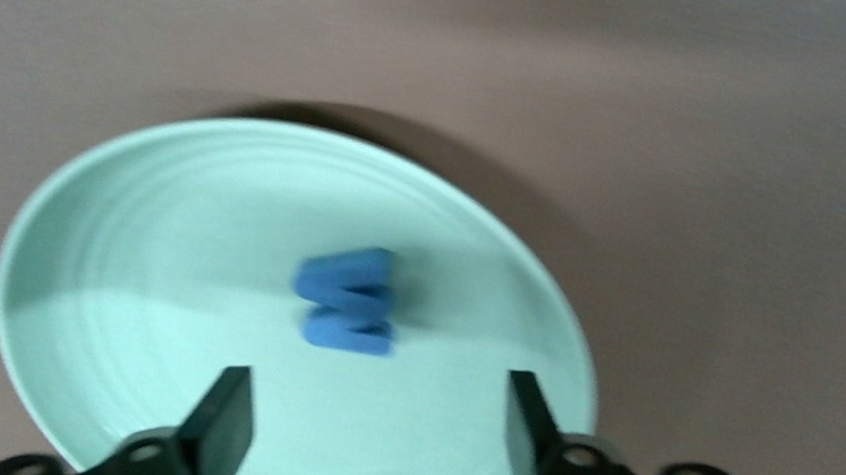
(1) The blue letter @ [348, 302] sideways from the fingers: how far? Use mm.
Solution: left by 12
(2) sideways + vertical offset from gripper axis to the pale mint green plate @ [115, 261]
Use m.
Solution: left by 0.090, up by 0.037
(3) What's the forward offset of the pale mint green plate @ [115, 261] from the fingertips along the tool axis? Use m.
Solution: 0.031
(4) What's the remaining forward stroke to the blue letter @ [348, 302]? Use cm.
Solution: 2.4
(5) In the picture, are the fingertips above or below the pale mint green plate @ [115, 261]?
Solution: below
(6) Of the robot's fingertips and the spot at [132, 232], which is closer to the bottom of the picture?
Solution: the robot's fingertips
